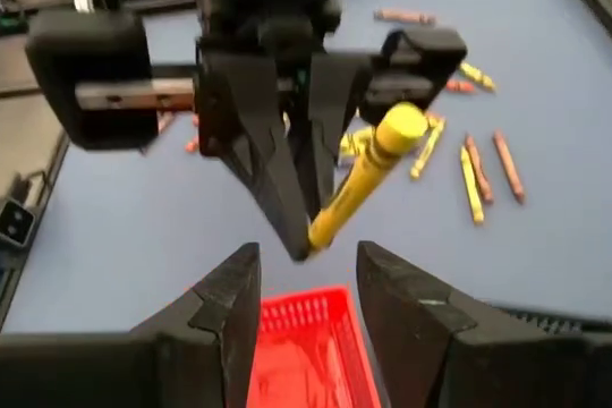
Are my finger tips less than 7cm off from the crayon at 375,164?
yes
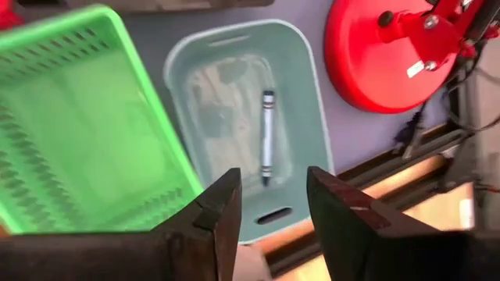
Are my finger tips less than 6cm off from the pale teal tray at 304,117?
no
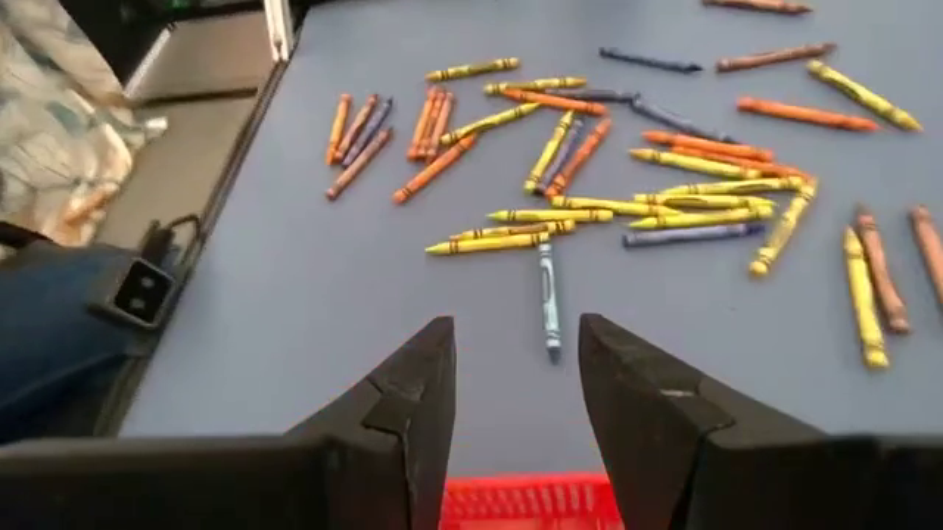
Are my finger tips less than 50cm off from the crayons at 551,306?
yes
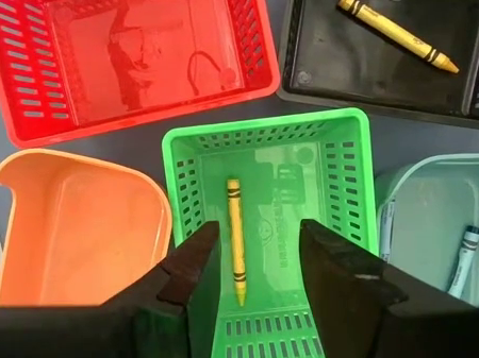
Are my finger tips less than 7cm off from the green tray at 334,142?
no
